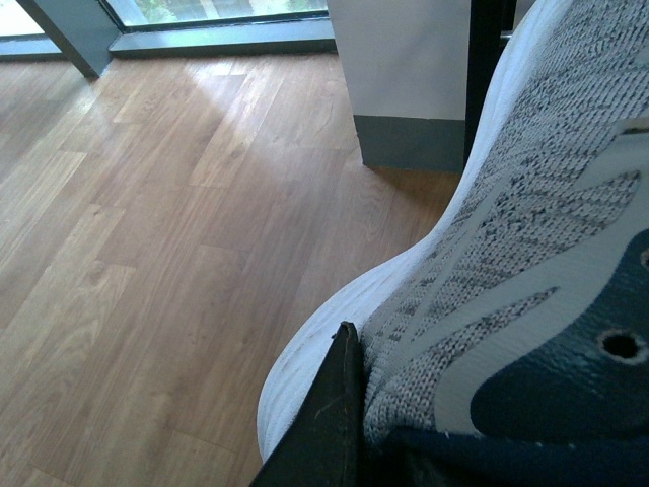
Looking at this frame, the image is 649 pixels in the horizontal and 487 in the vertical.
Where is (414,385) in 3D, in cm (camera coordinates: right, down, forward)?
(1.4, 2.2, 6.5)

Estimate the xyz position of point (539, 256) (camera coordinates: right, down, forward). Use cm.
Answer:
(3.4, 0.1, 6.4)

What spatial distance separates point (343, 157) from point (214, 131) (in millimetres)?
349

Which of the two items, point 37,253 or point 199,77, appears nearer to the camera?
point 37,253

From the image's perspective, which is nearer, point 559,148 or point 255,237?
point 559,148

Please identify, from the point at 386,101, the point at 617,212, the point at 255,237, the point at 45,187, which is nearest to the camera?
the point at 617,212

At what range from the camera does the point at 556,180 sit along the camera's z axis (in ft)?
0.233

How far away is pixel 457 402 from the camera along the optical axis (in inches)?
2.39

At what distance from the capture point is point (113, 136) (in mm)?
1063

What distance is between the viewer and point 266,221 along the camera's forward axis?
759 mm

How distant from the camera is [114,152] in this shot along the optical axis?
1022 millimetres

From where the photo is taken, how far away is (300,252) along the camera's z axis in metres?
0.701

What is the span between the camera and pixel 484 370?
2.37 inches

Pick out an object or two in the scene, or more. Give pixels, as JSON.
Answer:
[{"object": "window sill", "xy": [204, 36]}]

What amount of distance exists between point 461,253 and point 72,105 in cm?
145.4

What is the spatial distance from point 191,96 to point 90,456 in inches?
33.23

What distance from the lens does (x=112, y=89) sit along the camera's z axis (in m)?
1.200

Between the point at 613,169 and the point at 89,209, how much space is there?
1.048m
